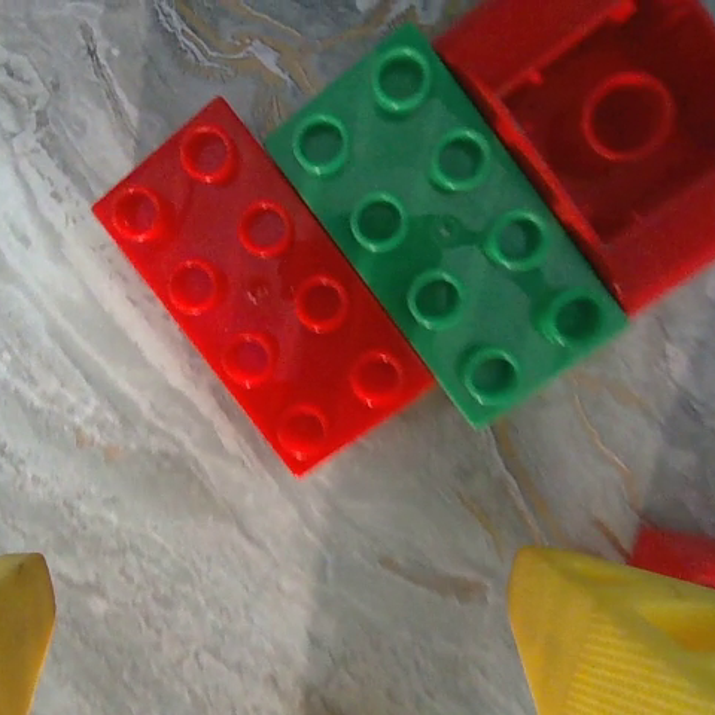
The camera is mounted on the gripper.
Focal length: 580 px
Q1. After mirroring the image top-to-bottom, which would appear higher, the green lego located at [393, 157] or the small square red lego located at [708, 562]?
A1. the small square red lego

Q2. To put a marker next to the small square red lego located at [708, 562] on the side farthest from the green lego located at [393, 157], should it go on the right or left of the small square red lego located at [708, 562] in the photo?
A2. right

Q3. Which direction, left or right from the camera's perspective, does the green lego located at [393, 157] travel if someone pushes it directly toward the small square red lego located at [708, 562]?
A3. right

